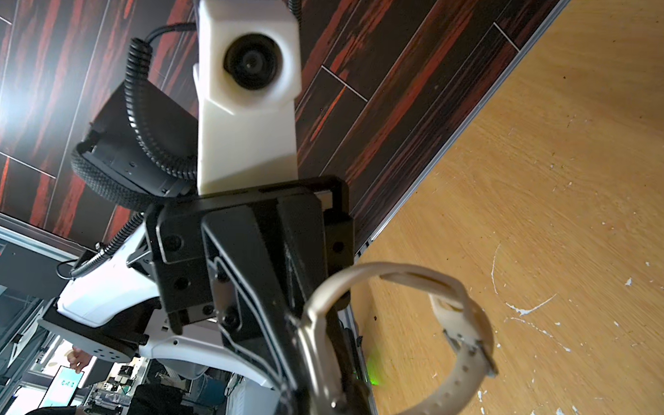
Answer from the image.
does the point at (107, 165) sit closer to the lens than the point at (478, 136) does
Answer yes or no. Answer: Yes
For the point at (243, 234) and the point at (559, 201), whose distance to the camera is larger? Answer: Probably the point at (559, 201).
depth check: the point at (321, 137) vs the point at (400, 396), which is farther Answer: The point at (321, 137) is further away.
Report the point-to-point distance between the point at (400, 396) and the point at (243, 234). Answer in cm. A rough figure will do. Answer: Best guess: 44 cm.
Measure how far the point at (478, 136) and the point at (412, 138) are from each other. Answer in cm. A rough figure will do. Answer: Somewhere around 15 cm.
